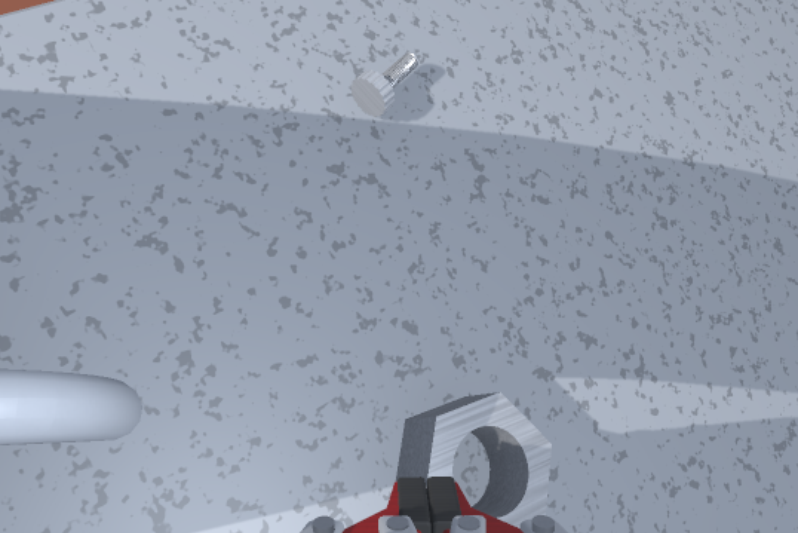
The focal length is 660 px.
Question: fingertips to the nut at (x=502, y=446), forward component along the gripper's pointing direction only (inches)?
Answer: 1.7

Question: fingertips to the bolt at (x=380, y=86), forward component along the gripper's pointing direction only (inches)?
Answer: 2.9

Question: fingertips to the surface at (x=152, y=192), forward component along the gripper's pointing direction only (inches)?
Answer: 1.8

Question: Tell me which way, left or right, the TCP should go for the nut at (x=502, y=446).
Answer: right

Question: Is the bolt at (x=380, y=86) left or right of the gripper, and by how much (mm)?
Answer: left 11

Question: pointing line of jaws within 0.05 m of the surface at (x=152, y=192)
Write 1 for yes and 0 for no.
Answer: 0

